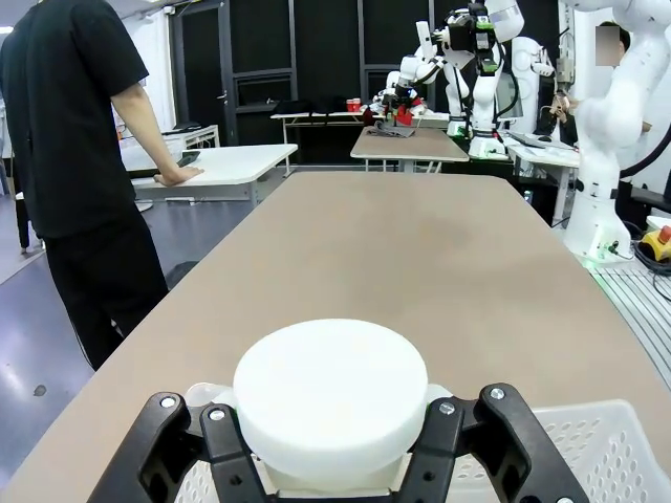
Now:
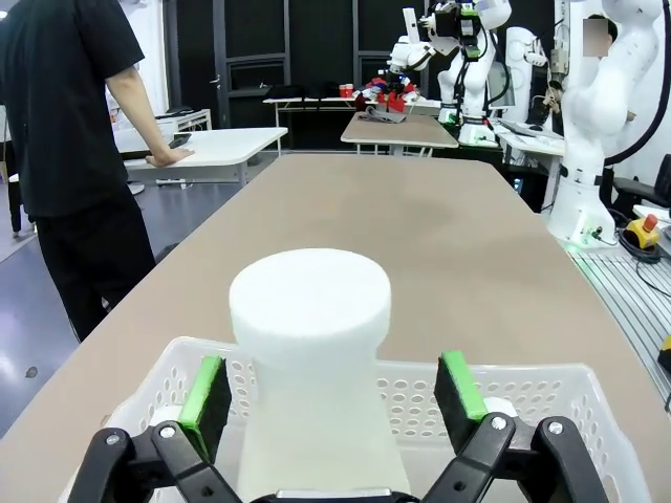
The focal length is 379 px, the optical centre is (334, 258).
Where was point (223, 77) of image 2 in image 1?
[230, 92]
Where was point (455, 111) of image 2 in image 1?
[464, 124]
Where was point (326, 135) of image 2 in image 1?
[334, 150]
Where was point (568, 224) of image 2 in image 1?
[585, 239]
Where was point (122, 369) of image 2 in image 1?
[135, 407]
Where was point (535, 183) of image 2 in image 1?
[544, 194]
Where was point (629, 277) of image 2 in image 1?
[646, 290]
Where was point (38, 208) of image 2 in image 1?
[44, 227]
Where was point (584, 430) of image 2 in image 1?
[623, 467]
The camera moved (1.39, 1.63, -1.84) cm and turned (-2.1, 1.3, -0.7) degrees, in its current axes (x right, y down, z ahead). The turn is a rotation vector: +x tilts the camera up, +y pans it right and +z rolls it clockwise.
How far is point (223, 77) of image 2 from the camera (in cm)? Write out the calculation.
In image 1: (230, 92)
Lens distortion: too large to triangulate
Depth ≈ 486.8 cm
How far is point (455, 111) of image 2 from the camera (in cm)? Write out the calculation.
In image 1: (464, 124)
Lens distortion: too large to triangulate
Depth ≈ 243.4 cm
